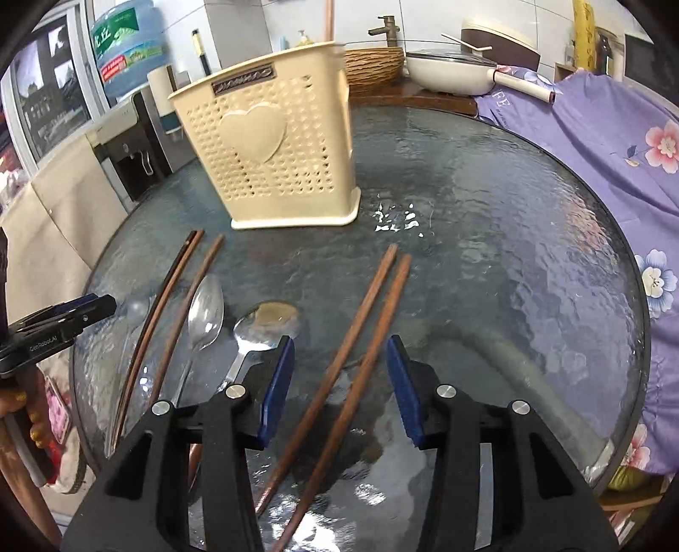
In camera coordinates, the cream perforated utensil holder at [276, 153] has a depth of 18.7 centimetres.
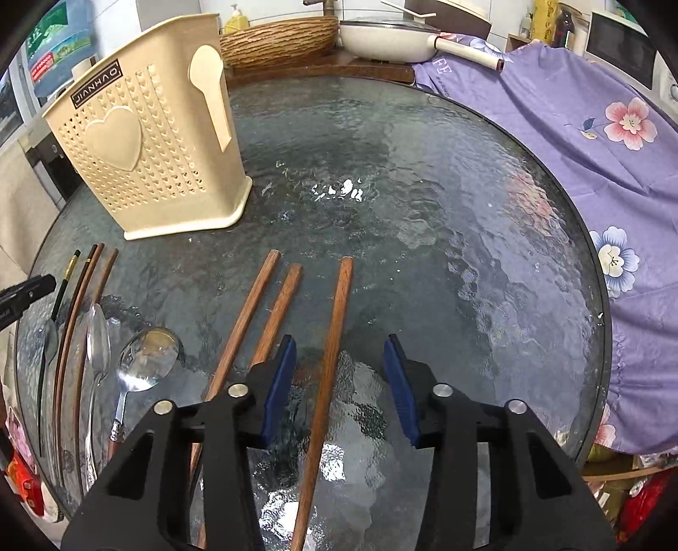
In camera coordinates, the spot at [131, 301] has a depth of 15.4 centimetres.
